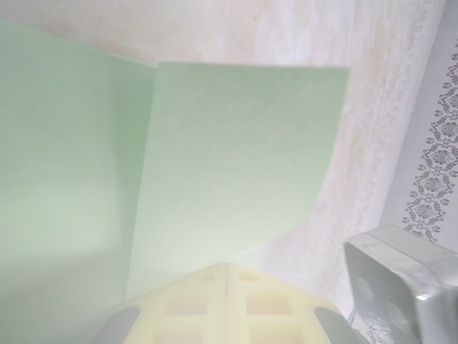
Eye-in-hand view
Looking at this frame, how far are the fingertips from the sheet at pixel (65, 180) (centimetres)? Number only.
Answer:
6.3
